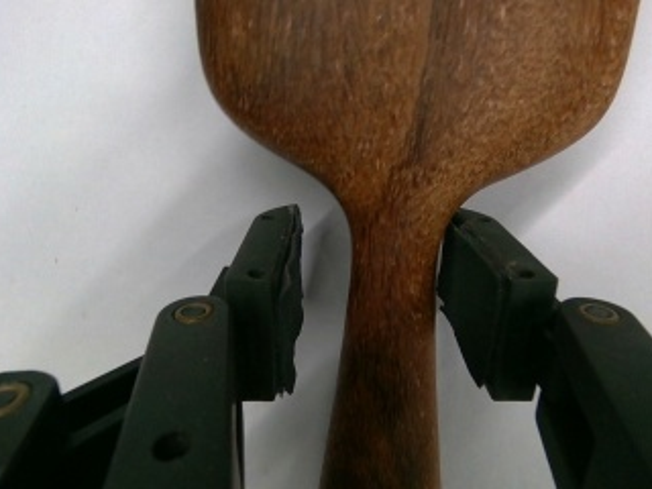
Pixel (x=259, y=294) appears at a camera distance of 2.8 in.
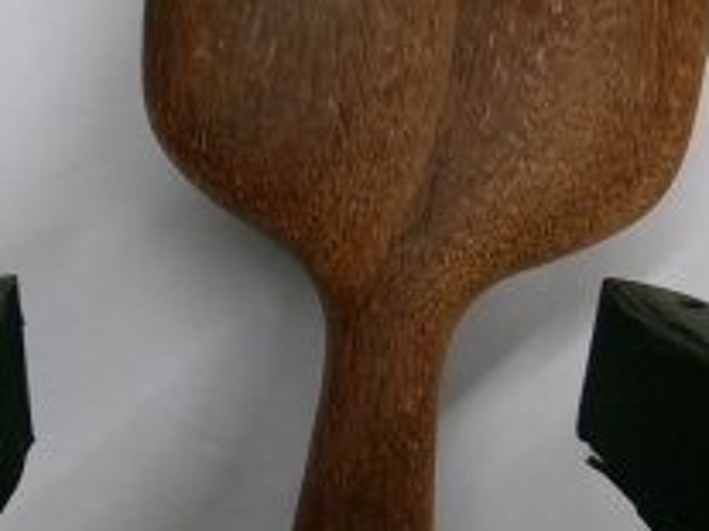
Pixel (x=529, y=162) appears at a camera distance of 4.2 in.
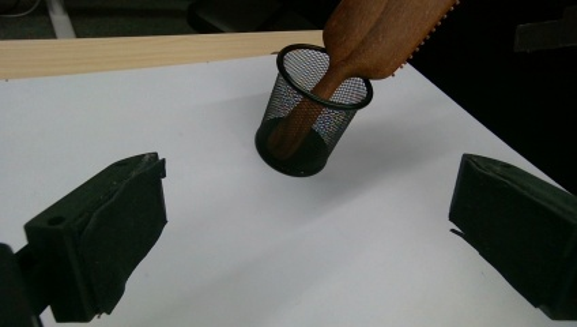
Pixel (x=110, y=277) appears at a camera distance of 2.6 in.
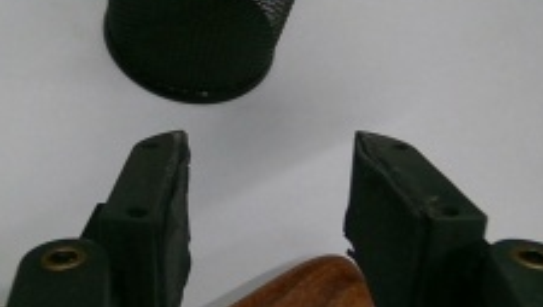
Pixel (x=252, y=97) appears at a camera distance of 9.8 in.
